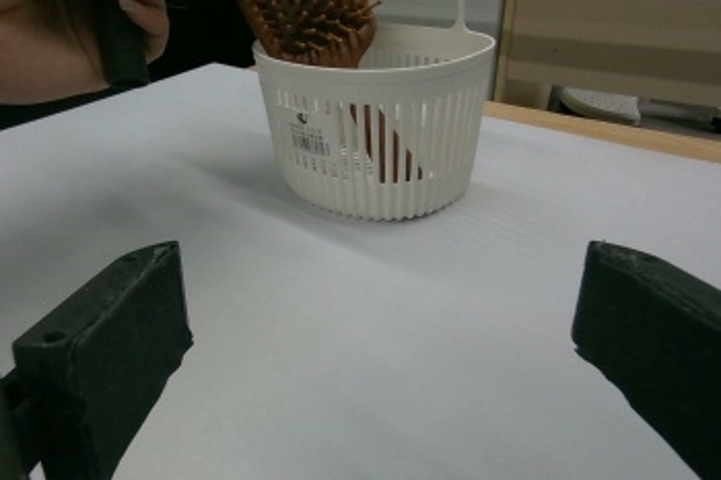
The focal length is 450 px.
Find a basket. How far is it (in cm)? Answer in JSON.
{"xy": [373, 124], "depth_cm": 25.4}
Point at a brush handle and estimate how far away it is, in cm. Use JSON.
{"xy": [116, 31], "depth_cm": 25.2}
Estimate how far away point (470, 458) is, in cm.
16.6
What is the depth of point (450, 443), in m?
0.17
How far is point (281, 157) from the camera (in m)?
0.32
